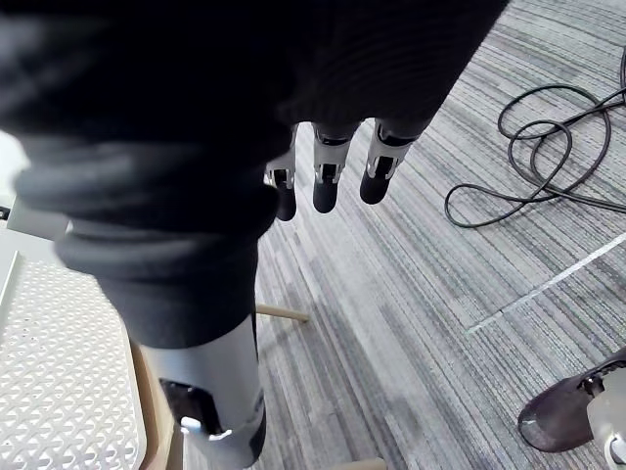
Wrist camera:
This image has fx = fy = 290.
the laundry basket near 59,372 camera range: 305 mm
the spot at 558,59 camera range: 517 mm
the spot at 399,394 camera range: 554 mm
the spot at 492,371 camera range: 465 mm
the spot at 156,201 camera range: 45 mm
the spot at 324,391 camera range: 679 mm
